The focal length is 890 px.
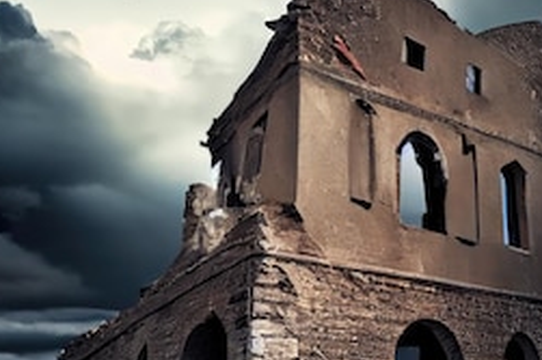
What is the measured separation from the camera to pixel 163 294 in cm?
1902

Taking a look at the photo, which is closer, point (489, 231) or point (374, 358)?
point (374, 358)

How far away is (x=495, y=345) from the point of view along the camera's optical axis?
60.3 ft

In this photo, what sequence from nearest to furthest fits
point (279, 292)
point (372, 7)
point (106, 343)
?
point (279, 292), point (372, 7), point (106, 343)

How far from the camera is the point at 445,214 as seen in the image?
18.7 meters

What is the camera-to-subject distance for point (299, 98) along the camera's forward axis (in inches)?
663

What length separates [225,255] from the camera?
53.0 ft

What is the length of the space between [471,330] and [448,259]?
154 centimetres

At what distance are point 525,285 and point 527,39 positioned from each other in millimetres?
6239

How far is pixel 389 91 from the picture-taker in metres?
18.3

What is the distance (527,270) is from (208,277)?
7.45 m

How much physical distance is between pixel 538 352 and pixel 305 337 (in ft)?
21.3

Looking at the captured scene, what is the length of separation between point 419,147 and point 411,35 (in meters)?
2.48

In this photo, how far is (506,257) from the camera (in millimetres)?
19320

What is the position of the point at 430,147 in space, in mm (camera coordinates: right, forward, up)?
(3448, 18996, 688)

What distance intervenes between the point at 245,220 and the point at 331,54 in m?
3.94

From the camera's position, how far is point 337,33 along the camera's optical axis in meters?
17.8

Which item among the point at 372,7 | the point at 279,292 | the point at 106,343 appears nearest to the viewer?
the point at 279,292

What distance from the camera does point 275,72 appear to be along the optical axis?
18091mm

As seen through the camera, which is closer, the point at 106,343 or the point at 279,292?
the point at 279,292

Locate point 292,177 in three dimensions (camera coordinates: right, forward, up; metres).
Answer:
(0.41, 16.62, 0.04)

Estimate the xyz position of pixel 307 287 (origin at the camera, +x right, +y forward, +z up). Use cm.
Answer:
(66, 1580, -189)

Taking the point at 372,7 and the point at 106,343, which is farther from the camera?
the point at 106,343
